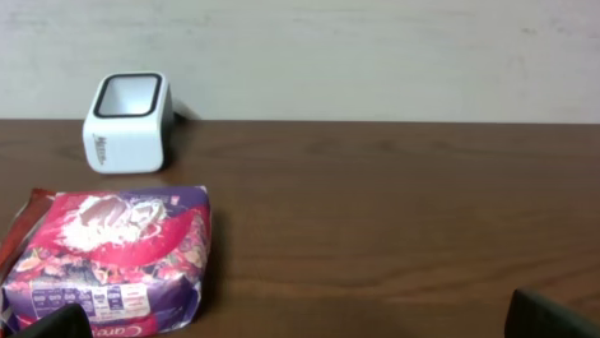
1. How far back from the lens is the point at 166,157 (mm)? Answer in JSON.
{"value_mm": 487}
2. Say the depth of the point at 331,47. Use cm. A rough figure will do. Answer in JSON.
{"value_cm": 56}
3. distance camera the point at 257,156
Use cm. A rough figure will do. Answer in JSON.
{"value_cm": 51}
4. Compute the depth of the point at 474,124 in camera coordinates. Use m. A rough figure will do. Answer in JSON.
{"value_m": 0.60}
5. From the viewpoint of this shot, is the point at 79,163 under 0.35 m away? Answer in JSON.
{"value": false}
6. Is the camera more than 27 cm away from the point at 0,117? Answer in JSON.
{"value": true}
